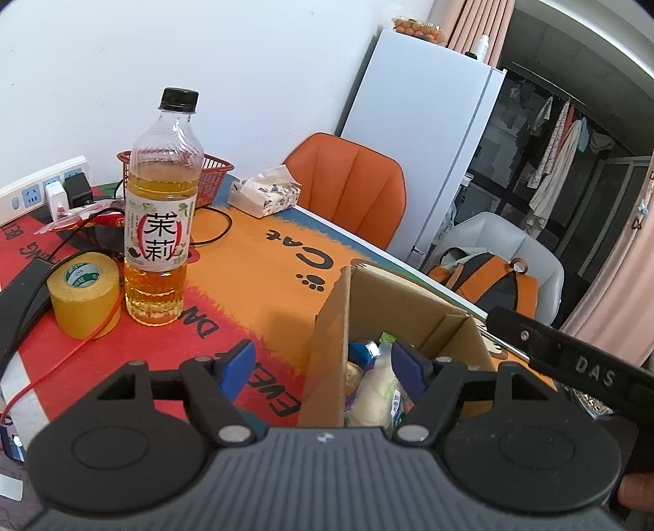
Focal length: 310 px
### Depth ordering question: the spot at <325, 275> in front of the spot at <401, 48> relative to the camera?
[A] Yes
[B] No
A

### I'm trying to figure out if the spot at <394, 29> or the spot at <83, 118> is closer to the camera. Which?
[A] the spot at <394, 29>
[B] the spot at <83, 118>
B

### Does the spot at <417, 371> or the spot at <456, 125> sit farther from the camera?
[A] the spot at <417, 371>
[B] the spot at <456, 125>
B

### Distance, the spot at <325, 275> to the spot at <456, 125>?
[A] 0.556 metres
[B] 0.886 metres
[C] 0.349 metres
B

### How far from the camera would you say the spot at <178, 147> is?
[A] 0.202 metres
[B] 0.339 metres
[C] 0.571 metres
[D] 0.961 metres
A

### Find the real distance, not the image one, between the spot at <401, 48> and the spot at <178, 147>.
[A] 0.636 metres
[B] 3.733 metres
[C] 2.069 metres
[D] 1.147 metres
D

